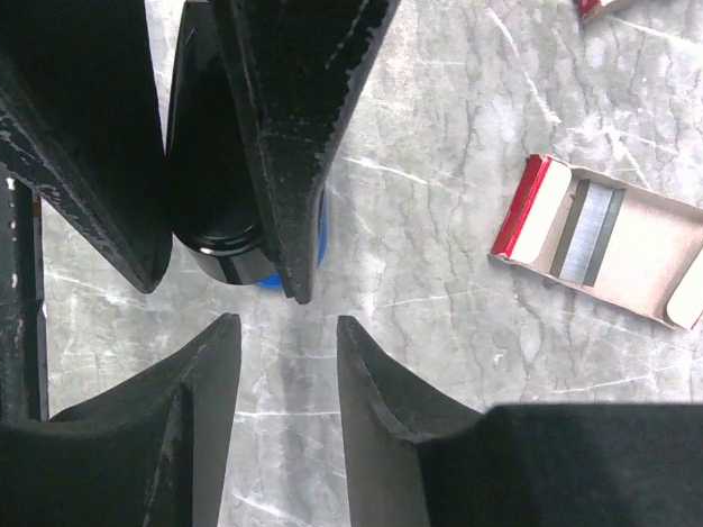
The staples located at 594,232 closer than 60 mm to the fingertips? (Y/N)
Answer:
N
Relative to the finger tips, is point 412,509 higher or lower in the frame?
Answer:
lower
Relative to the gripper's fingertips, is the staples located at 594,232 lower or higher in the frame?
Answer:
higher
